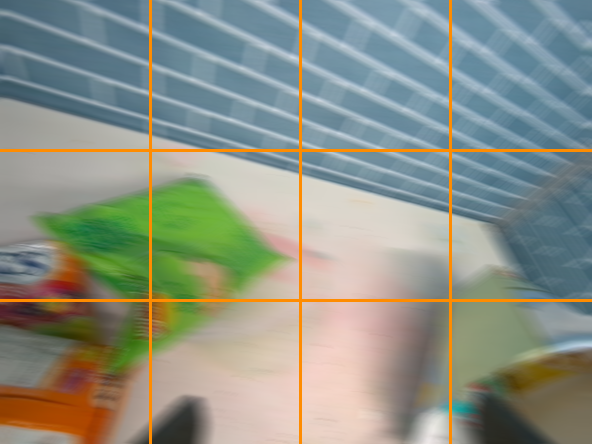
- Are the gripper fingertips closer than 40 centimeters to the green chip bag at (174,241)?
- Yes
